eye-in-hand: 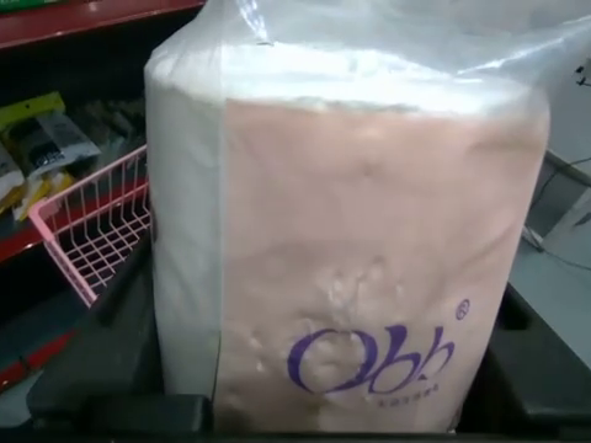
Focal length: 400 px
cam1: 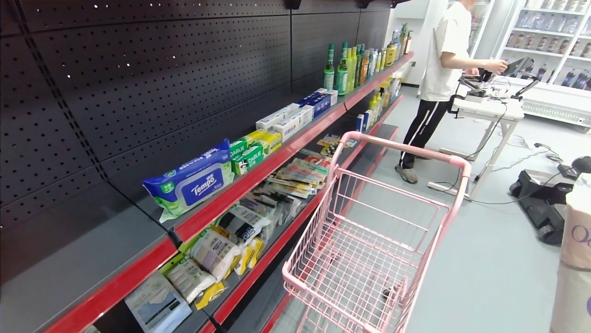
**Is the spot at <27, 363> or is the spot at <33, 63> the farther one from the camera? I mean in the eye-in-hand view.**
spot at <27, 363>

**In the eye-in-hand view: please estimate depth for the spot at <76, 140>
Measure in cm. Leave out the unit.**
86

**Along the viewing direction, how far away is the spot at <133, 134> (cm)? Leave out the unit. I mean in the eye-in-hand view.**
96

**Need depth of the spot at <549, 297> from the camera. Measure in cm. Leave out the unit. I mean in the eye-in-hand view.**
165

